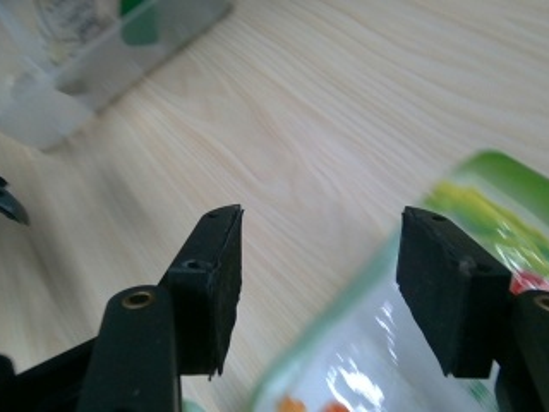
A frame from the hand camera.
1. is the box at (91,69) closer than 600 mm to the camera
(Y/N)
Y
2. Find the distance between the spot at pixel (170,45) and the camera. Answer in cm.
31.4 cm
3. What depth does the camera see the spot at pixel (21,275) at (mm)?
262 mm
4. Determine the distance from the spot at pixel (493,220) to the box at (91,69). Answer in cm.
28.5 cm
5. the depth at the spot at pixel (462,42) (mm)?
242 mm
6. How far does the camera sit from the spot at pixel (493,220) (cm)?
16.5 cm
